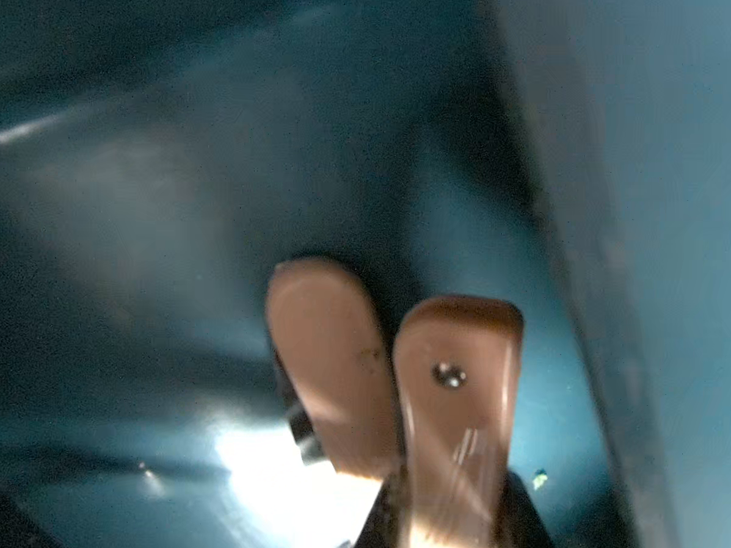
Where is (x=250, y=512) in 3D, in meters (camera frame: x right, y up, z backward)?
(-0.027, -0.054, -0.110)

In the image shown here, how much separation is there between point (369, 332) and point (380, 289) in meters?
0.01

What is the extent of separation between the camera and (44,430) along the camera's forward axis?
0.317 feet

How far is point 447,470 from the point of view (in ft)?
0.24

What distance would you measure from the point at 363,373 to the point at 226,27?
0.07 m

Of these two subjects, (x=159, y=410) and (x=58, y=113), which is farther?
(x=159, y=410)

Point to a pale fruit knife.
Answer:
(455, 384)

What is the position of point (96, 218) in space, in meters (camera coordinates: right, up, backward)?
(-0.048, 0.010, -0.085)

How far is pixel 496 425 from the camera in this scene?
6.5 cm

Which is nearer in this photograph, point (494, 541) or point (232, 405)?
point (494, 541)

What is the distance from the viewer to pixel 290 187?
8.9 centimetres

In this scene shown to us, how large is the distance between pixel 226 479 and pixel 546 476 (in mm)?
96

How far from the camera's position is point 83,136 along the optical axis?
80mm

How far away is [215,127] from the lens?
0.272ft

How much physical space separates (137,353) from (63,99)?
4.6 centimetres

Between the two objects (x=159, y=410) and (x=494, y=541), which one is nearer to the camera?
(x=494, y=541)

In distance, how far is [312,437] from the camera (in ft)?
0.32

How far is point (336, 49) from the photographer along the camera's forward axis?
8.2 centimetres
